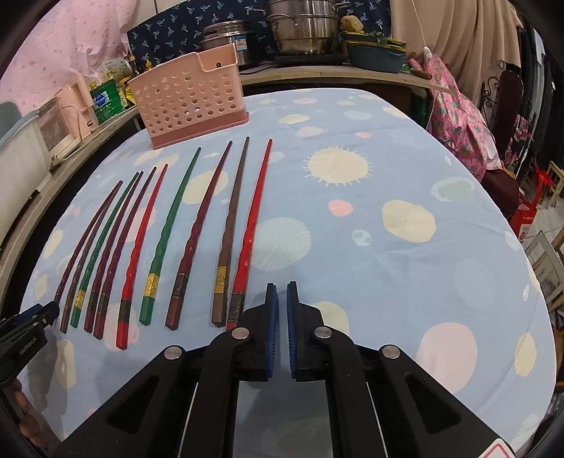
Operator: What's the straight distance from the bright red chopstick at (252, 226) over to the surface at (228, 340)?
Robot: 0.107 m
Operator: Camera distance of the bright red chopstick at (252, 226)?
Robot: 0.164 m
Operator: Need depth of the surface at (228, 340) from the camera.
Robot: 0.065 m
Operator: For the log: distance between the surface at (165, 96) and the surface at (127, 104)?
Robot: 0.805 m
